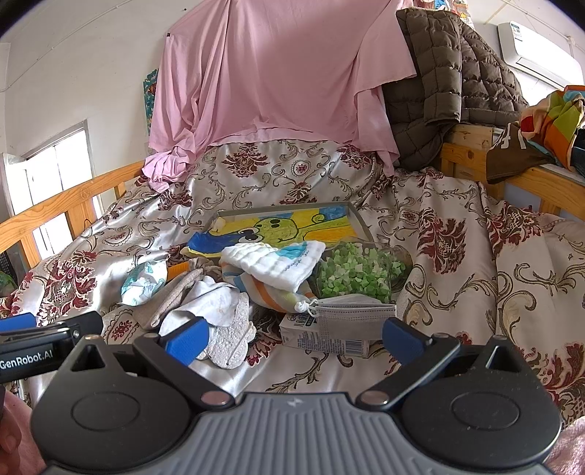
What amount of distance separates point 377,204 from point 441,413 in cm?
75.5

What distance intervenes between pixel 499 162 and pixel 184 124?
4.316ft

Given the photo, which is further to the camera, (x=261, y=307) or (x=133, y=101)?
(x=133, y=101)

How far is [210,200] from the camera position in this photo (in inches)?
29.78

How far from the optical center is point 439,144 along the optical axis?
29.65 inches

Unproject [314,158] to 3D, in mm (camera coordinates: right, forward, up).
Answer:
(57, 838, 307)

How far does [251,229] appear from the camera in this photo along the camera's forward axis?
665mm

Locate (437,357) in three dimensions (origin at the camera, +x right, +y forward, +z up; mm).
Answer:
(43, 71, -32)

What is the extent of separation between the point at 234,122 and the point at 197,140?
18.5cm

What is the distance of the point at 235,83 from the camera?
105.7cm

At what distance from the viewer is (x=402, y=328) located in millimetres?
105

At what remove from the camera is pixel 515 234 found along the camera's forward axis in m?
0.308

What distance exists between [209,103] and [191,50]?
0.362m

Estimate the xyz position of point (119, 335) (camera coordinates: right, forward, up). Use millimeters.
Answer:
(-244, 305, -113)

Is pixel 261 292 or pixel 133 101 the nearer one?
pixel 261 292

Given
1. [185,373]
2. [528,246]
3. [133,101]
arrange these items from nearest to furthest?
[185,373] → [528,246] → [133,101]

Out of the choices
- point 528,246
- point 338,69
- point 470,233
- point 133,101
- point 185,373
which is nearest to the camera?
point 185,373

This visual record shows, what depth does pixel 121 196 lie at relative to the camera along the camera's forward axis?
2.652 ft

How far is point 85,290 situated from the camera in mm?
347

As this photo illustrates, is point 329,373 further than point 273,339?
No

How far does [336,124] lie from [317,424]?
48.37 inches

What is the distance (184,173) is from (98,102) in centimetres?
103.4

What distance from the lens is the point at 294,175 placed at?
2.649 ft
